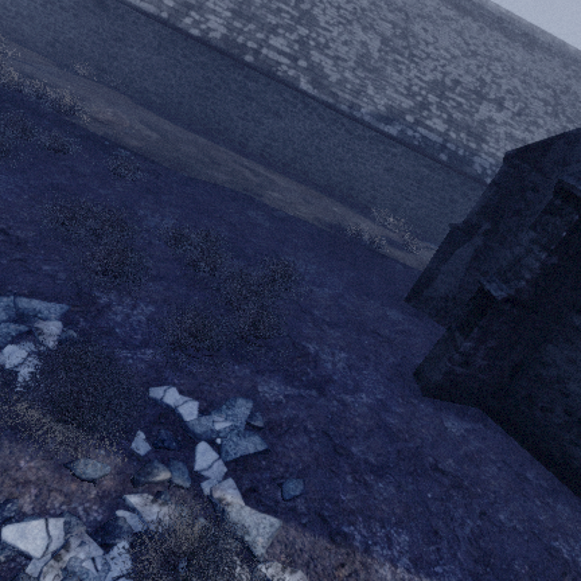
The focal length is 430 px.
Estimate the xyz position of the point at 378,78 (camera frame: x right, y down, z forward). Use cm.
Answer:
(347, -812, 1685)

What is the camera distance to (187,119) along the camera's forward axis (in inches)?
683

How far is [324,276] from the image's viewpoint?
1022cm

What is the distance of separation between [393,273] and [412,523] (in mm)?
8100

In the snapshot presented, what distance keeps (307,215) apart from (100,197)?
20.4ft

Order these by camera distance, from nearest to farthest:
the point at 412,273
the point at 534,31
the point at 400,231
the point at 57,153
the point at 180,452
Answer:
1. the point at 180,452
2. the point at 57,153
3. the point at 412,273
4. the point at 400,231
5. the point at 534,31

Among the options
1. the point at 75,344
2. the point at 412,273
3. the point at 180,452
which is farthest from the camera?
the point at 412,273

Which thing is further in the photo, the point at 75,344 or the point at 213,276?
the point at 213,276

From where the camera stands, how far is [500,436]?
24.1 feet

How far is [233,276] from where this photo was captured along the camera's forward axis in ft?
26.6

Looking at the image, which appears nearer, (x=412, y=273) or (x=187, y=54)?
(x=412, y=273)

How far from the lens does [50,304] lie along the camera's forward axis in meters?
5.88

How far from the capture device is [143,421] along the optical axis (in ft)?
16.2

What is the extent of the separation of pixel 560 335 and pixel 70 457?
7140 mm

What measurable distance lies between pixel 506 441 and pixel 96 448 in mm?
6575

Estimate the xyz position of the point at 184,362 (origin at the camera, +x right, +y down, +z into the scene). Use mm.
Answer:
(-1359, 960, 5721)

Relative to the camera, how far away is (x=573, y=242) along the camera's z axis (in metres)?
6.10

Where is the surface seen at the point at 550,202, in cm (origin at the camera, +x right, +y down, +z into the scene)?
(400, -134, 638)

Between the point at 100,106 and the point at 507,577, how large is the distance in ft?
51.9

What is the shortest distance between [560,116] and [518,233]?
12679mm

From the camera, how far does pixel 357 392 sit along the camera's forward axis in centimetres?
687

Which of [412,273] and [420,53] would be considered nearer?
[412,273]

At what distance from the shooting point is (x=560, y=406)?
6844mm
